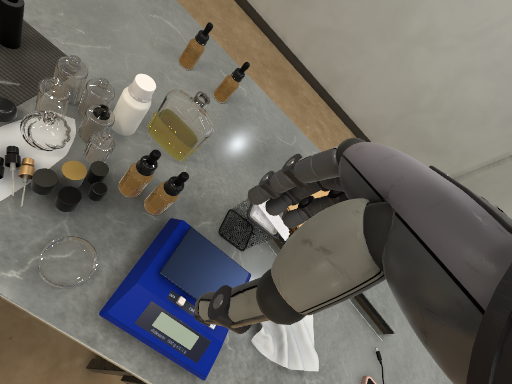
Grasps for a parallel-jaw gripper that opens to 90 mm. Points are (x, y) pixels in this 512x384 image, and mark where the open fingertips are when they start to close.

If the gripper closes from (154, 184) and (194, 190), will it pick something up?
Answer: Yes

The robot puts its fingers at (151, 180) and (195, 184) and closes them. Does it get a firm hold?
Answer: Yes

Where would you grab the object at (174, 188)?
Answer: [[167, 175], [180, 197]]

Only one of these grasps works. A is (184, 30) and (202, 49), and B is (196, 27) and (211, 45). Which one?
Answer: B

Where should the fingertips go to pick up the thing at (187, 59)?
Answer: [[187, 26], [217, 47]]

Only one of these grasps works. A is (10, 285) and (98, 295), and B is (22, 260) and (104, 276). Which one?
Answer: B

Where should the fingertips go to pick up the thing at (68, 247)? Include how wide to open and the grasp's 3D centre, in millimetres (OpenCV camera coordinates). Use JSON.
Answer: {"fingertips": [[33, 246], [100, 279]], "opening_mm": 84, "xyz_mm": [-232, 88, 362]}

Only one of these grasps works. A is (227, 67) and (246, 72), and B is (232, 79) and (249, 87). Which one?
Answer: A

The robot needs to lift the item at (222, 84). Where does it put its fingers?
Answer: [[232, 69], [246, 78]]

